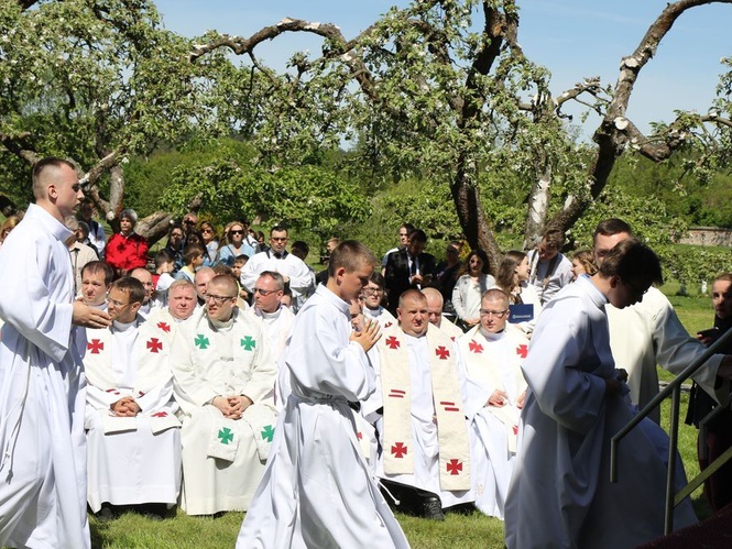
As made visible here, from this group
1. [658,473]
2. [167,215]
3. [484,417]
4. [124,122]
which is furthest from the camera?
[167,215]

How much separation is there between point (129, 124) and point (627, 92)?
580 cm

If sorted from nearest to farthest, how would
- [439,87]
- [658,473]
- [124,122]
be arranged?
[658,473]
[439,87]
[124,122]

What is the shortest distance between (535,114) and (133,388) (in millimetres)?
5515

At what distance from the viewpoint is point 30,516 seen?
5.96m

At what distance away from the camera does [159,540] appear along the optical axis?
7.28m

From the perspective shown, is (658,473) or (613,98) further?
(613,98)

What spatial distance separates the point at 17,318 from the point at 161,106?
26.3 feet

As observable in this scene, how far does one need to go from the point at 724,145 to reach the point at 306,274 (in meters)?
5.17

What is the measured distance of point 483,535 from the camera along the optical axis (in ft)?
25.6

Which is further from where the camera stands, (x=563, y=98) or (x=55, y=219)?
(x=563, y=98)

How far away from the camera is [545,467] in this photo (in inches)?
223

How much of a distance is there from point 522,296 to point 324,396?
195 inches

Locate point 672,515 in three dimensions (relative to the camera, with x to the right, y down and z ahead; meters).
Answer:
(1.42, 1.12, 5.17)

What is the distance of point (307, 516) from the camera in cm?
620

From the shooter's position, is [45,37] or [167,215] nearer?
[45,37]

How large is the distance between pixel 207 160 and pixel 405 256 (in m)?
13.4

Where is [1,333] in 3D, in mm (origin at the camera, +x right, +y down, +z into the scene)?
(-1967, 321, 5976)

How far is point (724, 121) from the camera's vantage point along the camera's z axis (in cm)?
1199

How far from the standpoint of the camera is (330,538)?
6115mm

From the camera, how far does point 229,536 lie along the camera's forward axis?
25.1 ft

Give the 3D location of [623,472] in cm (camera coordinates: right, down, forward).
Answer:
(129, 99, 557)

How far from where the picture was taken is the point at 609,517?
557cm
